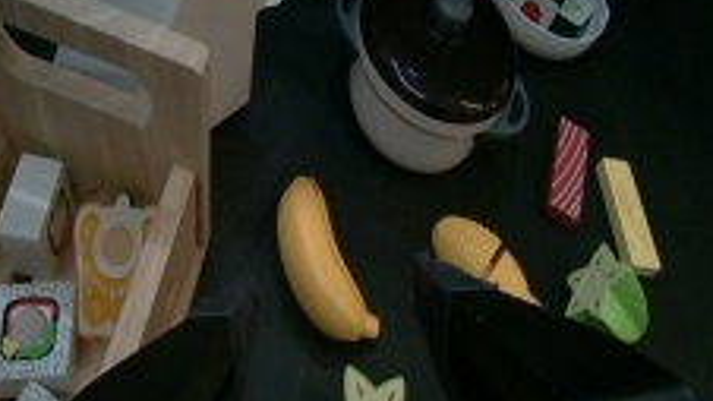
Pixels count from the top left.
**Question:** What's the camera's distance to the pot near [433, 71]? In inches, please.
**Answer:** The depth is 11.2 inches.

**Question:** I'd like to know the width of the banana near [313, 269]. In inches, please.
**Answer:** That'd be about 1.2 inches.

